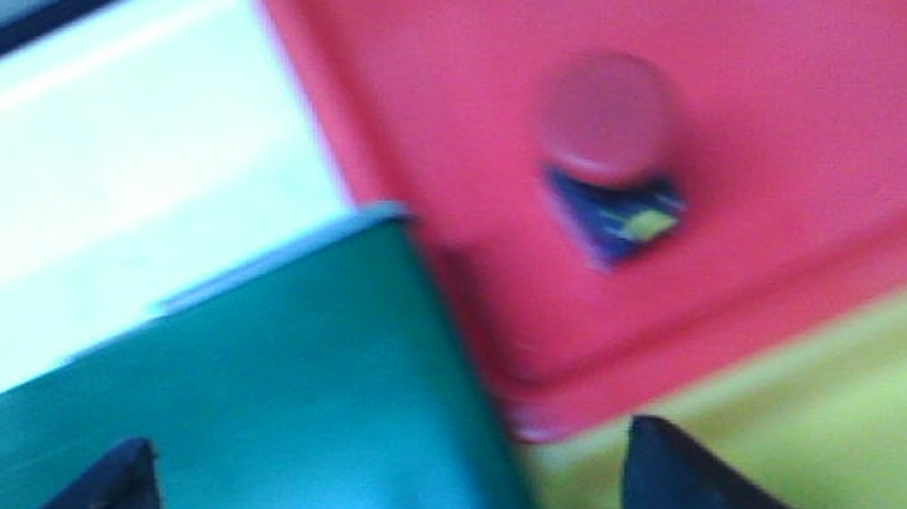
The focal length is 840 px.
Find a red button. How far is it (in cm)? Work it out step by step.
Pixel: (614, 120)
Edge pixels: (549, 89), (671, 149)
Size in pixels = sqrt((671 - 549)**2 + (149 - 89)**2) = 136 px
Physical size ~ 3.6 cm
Distance = focal length * physical size / size in pixels = 840 * 3.6 / 136 = 22.2 cm
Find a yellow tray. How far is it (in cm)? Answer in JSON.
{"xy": [827, 419], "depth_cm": 26.3}
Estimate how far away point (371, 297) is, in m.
0.233
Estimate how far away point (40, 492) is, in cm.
23.5
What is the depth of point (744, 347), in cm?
24.5
